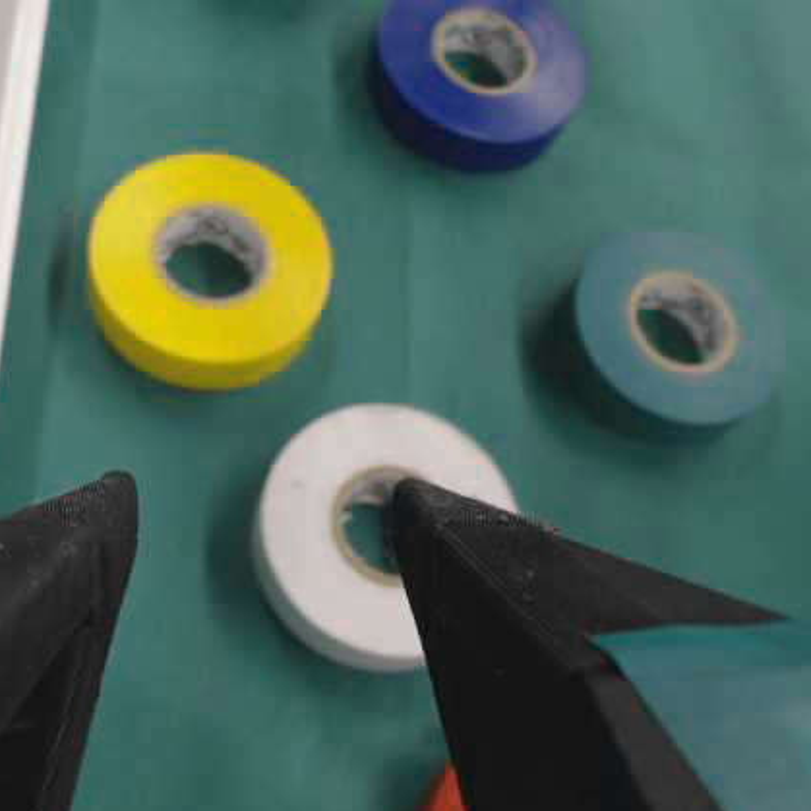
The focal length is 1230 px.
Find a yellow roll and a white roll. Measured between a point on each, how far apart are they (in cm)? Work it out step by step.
Yellow roll: pixel (126, 291), depth ≈ 33.4 cm
White roll: pixel (308, 562), depth ≈ 31.2 cm
Gap across the image ≈ 8.6 cm
Depth gap = 33.4 − 31.2 = 2.2 cm
Total distance = √(gap across the image² + depth gap²) = √(8.6² + 2.2²) = 8.9 cm
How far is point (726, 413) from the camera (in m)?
0.35
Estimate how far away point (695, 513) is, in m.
0.35
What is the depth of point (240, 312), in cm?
33.7
